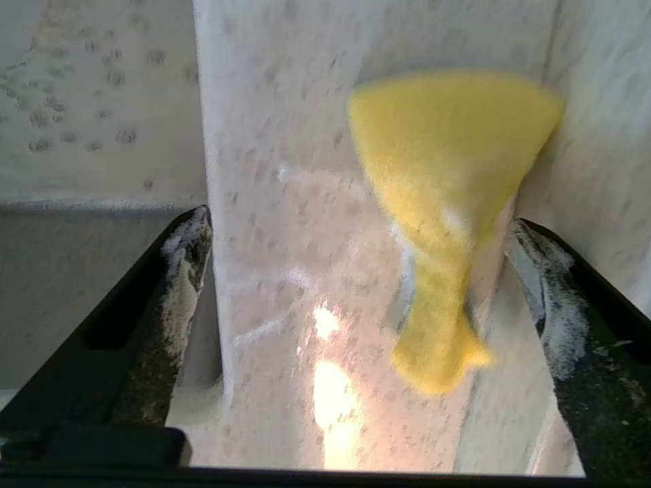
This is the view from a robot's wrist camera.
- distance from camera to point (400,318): 158 millimeters
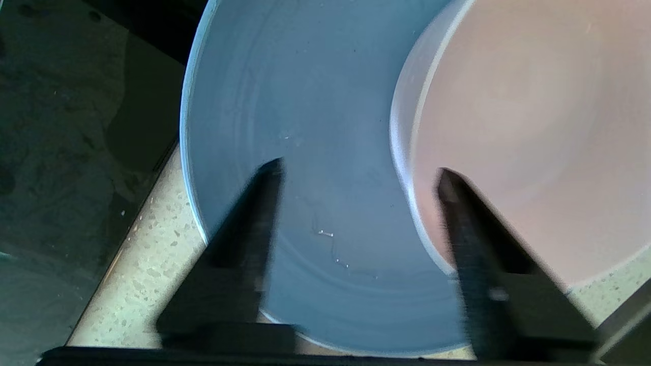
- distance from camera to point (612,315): 208 millimeters
